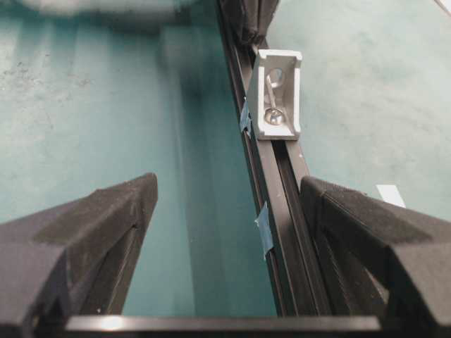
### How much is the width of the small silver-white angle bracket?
0.9 inches

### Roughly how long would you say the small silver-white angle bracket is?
1.5 inches

